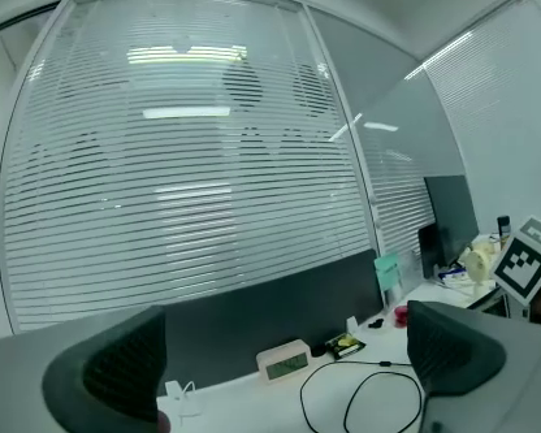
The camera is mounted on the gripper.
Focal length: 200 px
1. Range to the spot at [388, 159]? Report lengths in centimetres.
84.8 centimetres
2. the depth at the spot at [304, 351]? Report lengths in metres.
0.458 metres
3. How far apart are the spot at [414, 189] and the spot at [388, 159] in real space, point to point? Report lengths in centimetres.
23.3 centimetres
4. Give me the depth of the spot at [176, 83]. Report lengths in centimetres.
59.6 centimetres
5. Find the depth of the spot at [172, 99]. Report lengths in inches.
23.0 inches
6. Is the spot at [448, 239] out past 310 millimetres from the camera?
yep
